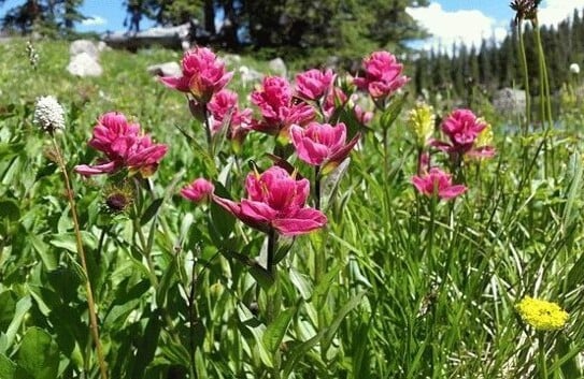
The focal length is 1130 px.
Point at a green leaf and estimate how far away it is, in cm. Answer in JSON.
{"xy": [319, 336], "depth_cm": 52.9}
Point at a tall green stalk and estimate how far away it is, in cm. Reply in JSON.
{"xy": [525, 77], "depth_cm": 73.8}
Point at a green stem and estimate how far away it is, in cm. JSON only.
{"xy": [544, 97], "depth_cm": 76.9}
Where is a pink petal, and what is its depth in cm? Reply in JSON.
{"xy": [300, 222], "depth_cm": 50.3}
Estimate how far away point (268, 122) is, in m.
0.65
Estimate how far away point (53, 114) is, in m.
0.54
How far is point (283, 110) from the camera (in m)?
0.64
